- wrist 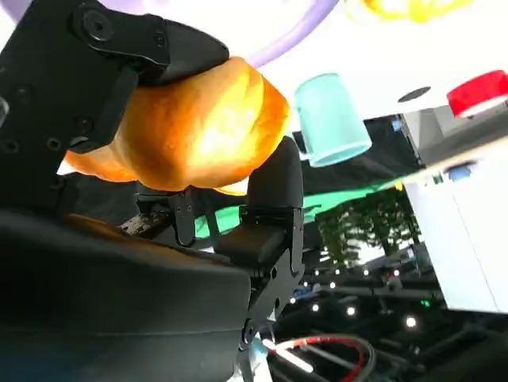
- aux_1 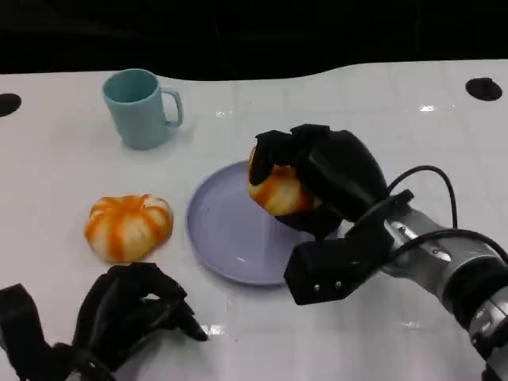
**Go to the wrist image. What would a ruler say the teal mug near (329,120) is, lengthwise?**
Roughly 0.110 m.

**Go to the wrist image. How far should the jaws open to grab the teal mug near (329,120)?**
Roughly 0.068 m.

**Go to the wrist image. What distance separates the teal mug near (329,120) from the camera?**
Roughly 0.357 m.

